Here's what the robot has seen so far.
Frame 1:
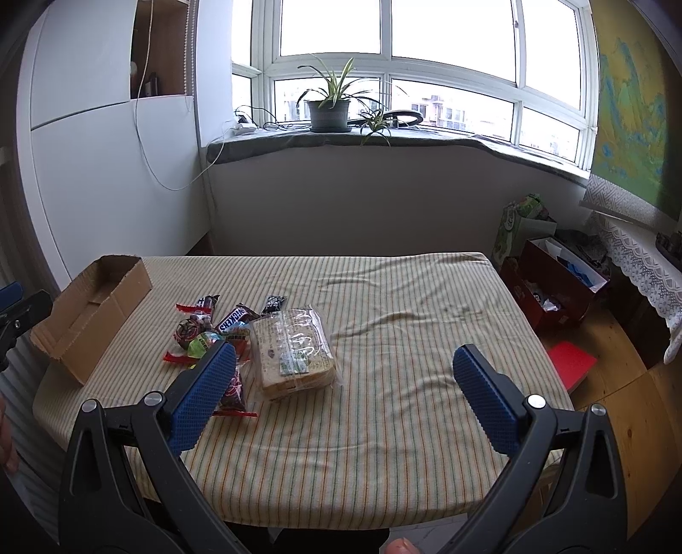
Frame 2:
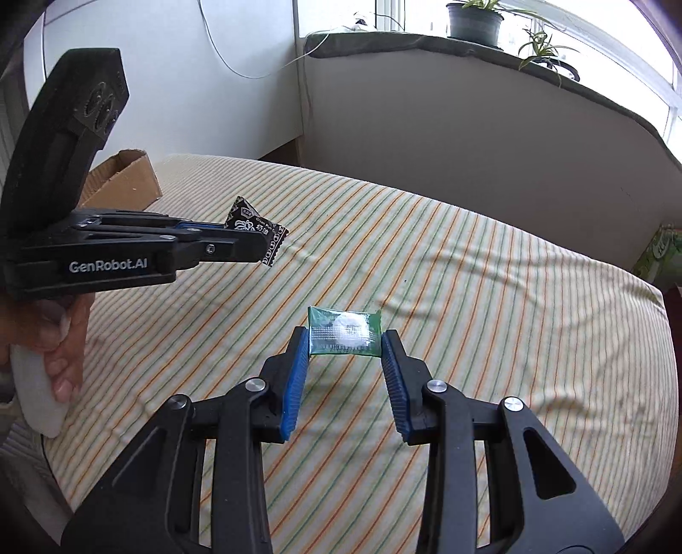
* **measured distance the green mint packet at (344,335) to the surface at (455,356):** 7 cm
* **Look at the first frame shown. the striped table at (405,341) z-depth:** 32 cm
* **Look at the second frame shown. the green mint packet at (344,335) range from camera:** 13 cm
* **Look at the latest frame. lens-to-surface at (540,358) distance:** 13 cm
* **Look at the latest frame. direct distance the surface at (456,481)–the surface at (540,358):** 14 cm
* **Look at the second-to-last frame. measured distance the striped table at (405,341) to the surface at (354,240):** 62 cm
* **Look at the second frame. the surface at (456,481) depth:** 4 cm
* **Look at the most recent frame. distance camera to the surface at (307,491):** 9 cm
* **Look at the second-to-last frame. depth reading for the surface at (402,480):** 17 cm
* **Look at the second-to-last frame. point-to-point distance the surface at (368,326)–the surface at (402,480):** 20 cm
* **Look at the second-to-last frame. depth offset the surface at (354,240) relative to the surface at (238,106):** -15 cm
